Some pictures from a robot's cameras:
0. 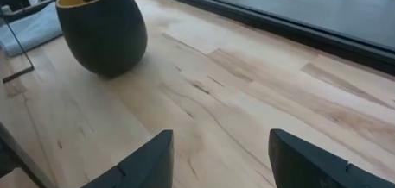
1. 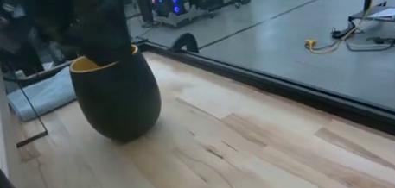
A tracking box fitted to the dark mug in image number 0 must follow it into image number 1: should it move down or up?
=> Down
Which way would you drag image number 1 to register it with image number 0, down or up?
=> Up
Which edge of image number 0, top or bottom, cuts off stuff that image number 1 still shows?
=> Top
